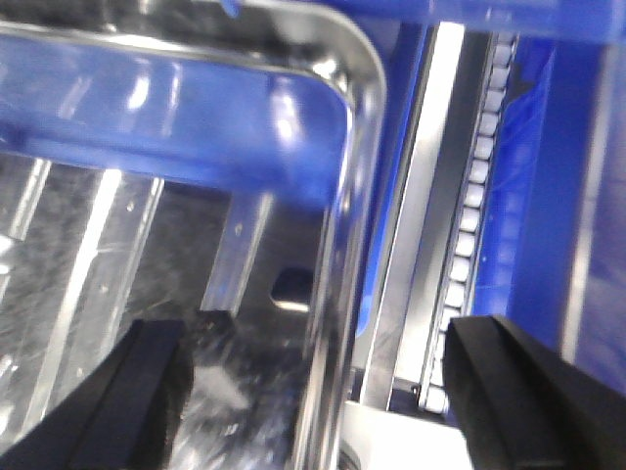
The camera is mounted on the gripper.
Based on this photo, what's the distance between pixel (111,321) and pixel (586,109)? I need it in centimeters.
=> 23.5 cm
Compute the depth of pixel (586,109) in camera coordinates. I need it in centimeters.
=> 18.7 cm
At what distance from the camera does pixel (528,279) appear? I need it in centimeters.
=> 17.7 cm
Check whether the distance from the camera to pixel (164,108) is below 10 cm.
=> No
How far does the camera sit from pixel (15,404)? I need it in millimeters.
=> 244 mm
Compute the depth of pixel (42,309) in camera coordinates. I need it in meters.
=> 0.252 m
